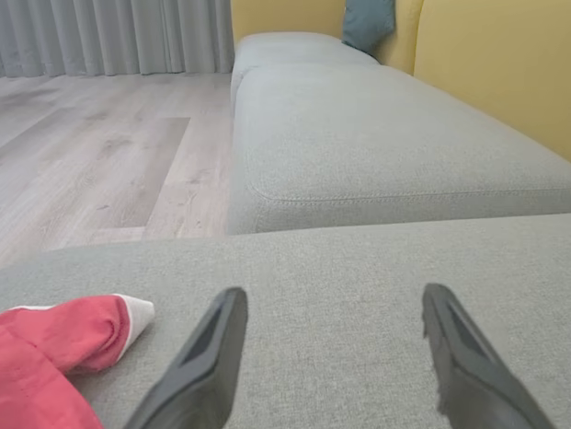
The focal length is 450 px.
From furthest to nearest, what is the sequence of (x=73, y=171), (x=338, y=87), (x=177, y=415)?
1. (x=73, y=171)
2. (x=338, y=87)
3. (x=177, y=415)

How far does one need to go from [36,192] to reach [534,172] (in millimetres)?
1473

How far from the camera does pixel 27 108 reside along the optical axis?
268.7 cm

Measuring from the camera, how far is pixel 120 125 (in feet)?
7.485

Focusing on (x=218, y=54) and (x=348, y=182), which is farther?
(x=218, y=54)

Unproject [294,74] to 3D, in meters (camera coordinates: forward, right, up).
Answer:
(1.302, 0.029, 0.389)

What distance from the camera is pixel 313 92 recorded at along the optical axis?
1059mm

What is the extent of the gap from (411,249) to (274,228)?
254 millimetres

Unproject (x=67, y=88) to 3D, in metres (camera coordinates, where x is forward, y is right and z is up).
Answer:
(3.195, -1.430, 0.821)

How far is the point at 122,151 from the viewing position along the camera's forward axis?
192.9 cm

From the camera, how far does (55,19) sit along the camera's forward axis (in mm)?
3493

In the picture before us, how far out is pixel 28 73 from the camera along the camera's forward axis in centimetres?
363.2

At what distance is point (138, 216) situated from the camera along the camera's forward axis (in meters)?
1.351

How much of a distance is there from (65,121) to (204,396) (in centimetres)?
258.7

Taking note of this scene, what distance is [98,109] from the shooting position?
260.5cm

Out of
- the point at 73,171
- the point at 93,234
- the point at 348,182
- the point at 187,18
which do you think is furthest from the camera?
the point at 187,18

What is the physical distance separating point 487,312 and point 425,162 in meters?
0.403

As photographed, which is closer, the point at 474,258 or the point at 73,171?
the point at 474,258

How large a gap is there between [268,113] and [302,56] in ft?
2.732

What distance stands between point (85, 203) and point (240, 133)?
2.371 ft

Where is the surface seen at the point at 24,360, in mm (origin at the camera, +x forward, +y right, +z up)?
(240, -137, -77)

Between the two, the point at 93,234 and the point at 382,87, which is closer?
the point at 382,87

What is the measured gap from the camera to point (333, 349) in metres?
0.274
